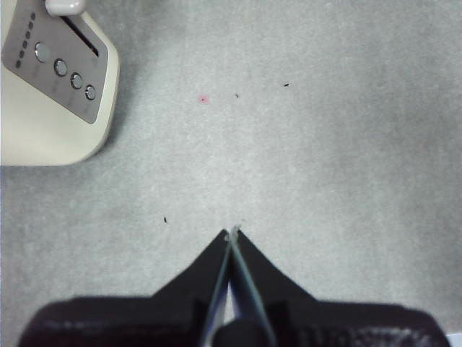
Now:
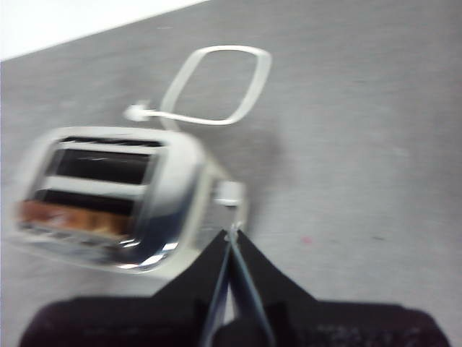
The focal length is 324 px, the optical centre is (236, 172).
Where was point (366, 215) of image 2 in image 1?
[271, 62]
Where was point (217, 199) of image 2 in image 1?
[48, 6]
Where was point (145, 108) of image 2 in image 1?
out of view
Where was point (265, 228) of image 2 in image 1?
[149, 91]
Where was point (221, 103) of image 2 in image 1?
out of view
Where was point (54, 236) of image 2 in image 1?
out of view
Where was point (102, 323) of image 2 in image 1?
on the gripper
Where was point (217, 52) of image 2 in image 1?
out of view
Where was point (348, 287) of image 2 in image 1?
[251, 145]
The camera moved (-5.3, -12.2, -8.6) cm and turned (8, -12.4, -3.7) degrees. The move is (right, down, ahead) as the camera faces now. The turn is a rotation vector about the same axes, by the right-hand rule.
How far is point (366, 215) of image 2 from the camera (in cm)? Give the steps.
Match in image 1: (271, 62)
Lens distortion: small
With the camera's turn undone = (271, 62) rotated by (-8, 12.4, 3.7) degrees = (348, 111)
Shift in y = 111 − 215 = -104 px
Pixels from centre = 111 − 172 = -61 px
Depth = (focal length × move down − pixels from centre × move ahead) / shift = (324 × (-12.2) − (-61) × (-8.6)) / (-104) = (-3952.8 − 524.6) / (-104) = -4477.4 / (-104) = 43.1 cm
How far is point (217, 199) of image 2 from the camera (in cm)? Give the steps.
Match in image 1: (48, 6)
Lens distortion: small
With the camera's turn undone = (48, 6) rotated by (-8, 12.4, 3.7) degrees = (148, 63)
Shift in y = 63 − 199 = -136 px
Pixels from centre = 63 − 172 = -109 px
Depth = (focal length × move down − pixels from centre × move ahead) / shift = (324 × (-12.2) − (-109) × (-8.6)) / (-136) = (-3952.8 − 937.4) / (-136) = -4890.2 / (-136) = 36.0 cm
